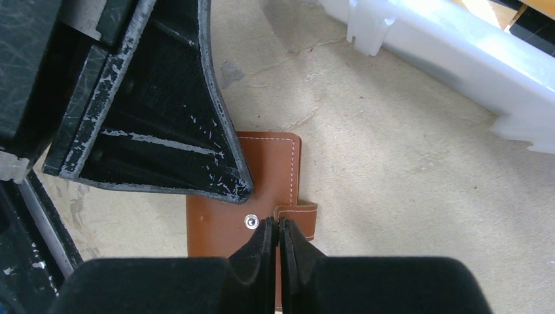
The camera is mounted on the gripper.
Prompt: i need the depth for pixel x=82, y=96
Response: 3.4 inches.

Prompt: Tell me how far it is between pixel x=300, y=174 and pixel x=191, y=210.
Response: My estimate is 2.9 inches.

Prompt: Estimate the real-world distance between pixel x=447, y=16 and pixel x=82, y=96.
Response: It's about 4.6 inches.

